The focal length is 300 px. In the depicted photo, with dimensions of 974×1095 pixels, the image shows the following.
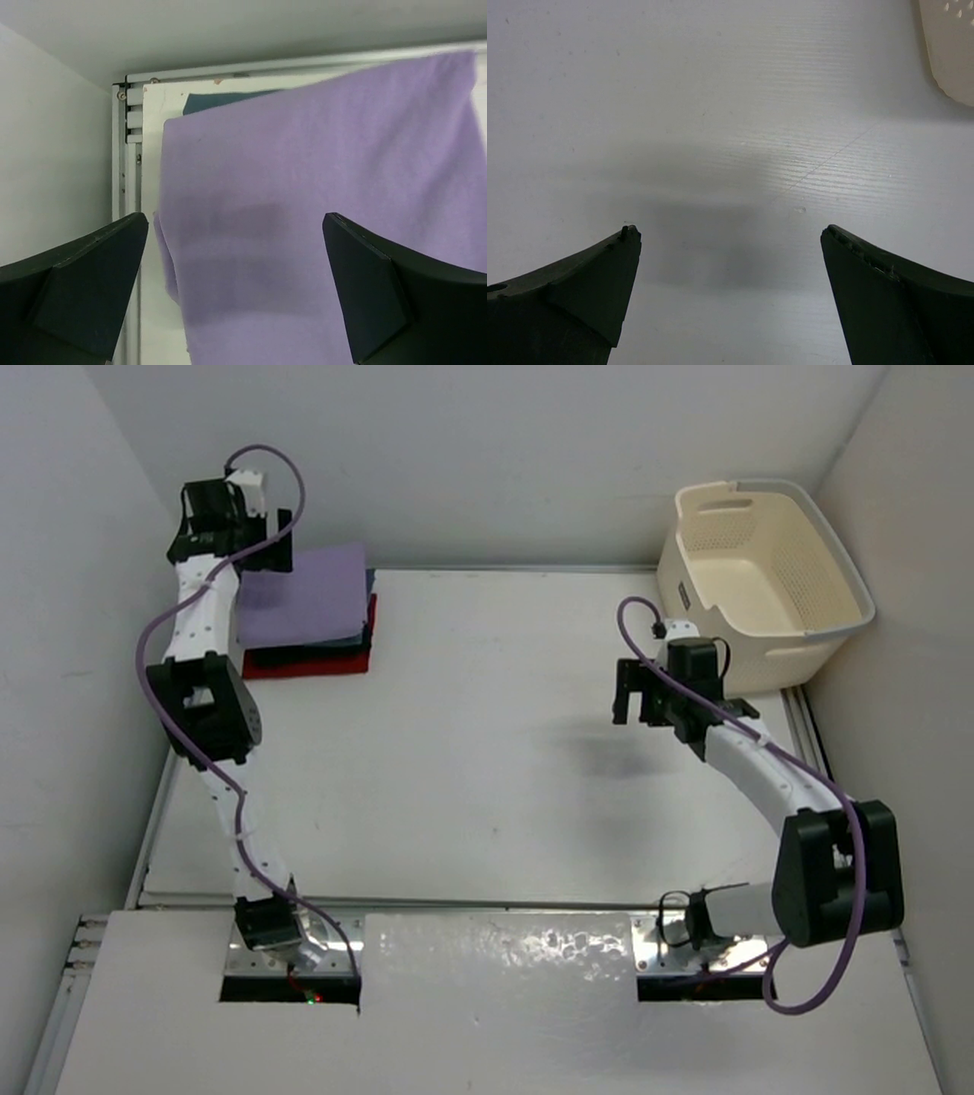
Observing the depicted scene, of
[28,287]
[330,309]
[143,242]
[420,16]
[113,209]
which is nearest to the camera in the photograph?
[28,287]

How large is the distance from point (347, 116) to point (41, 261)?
215 millimetres

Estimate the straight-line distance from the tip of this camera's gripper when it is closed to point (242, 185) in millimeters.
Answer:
88

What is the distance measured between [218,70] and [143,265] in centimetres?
24.8

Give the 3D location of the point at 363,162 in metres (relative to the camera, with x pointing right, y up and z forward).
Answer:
(0.093, 0.015, 0.227)

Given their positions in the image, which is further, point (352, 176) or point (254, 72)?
point (254, 72)

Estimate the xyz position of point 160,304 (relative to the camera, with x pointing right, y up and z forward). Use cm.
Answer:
(-9.3, -13.7, 33.0)

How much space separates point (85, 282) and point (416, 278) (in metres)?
0.096

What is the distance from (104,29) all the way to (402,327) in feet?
1.166

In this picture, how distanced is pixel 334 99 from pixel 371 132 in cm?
3.8

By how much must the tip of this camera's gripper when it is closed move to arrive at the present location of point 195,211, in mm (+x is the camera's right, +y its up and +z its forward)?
(-32, -7, 90)

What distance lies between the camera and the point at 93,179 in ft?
1.419

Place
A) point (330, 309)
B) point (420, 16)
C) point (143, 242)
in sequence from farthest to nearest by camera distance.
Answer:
point (420, 16) → point (330, 309) → point (143, 242)

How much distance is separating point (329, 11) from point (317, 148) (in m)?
0.155

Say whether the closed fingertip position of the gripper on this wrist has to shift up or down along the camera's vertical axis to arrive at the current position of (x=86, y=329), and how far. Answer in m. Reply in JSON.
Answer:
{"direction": "down", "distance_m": 0.032}

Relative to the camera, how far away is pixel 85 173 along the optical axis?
414 mm

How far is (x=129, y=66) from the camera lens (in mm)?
379

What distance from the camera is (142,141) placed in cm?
36.4

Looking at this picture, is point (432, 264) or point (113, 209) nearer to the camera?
point (432, 264)

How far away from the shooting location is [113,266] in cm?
11.4

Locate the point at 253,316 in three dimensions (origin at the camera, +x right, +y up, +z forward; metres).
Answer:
(0.008, -0.101, 0.222)

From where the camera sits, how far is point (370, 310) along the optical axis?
94 millimetres

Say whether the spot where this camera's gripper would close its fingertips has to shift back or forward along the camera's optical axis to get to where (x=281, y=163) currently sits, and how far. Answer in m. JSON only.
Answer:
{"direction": "forward", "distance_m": 0.084}

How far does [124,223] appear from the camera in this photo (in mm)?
127

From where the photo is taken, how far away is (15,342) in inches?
2.66

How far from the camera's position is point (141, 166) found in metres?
0.364

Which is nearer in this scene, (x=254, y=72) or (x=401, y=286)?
(x=401, y=286)
